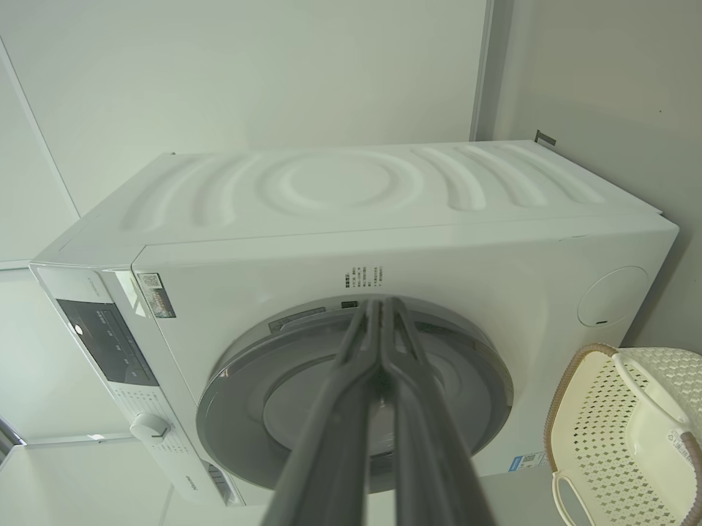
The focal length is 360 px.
Has the control panel at (x=108, y=343) got more than 110cm of space between it and the camera? Return a boolean.
Answer:
False
Calculate the distance from pixel (x=99, y=58) to the control panel at (x=108, y=343).
Answer:
Roughly 73.2cm
Pixel (x=67, y=128) is how far from the camera?
Answer:
Roughly 91.7cm
What depth does the camera see pixel (x=20, y=155) at?
Answer:
Roughly 93.1cm
what depth is pixel (x=7, y=425) at
Answer:
Roughly 131.7cm
Of pixel (x=99, y=58) and pixel (x=679, y=201), which sits deeper in the scene?
Answer:
Pixel (x=99, y=58)
quick q: pixel (x=610, y=213) farther from cam than pixel (x=34, y=486)? Return a boolean.
Answer:
False
